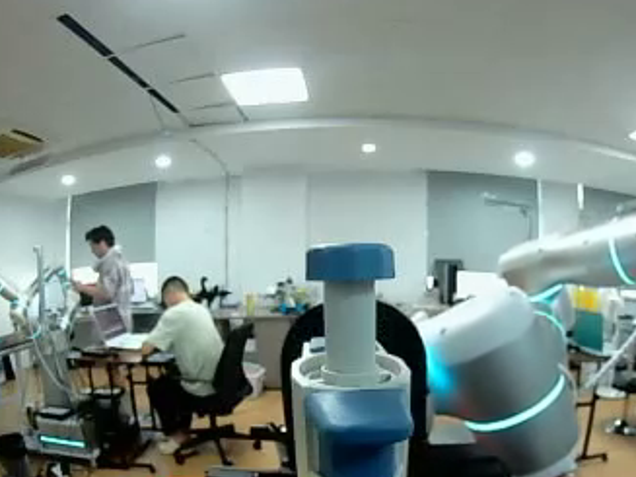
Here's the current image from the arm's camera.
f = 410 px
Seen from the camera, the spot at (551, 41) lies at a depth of 2.12m.
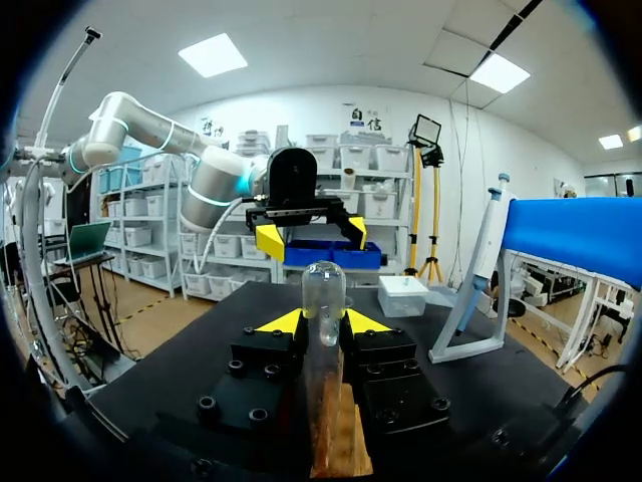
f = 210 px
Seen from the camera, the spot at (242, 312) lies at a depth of 0.46m.
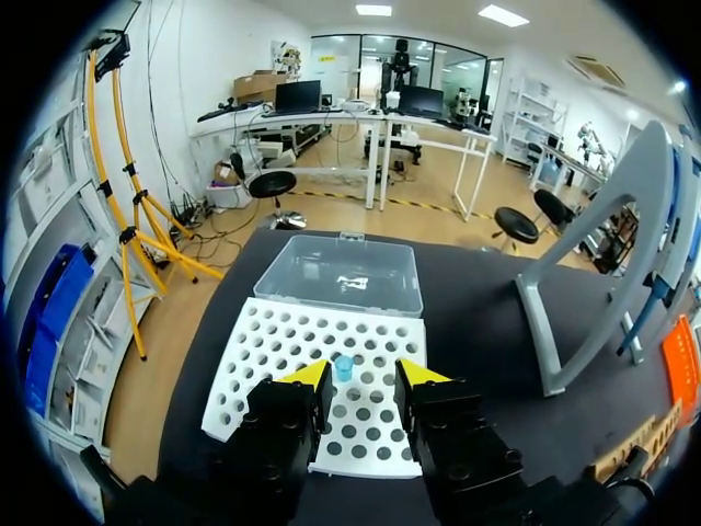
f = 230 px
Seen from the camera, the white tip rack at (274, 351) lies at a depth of 0.14m.
